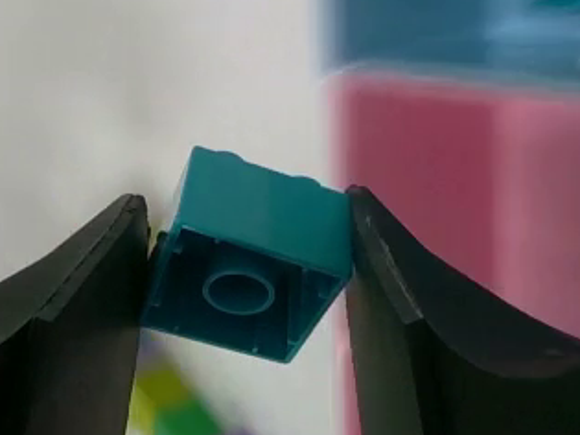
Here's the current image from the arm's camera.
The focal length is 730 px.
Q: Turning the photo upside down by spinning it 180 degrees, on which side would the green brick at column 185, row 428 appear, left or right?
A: right
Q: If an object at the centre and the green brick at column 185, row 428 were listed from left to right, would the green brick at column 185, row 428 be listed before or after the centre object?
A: before
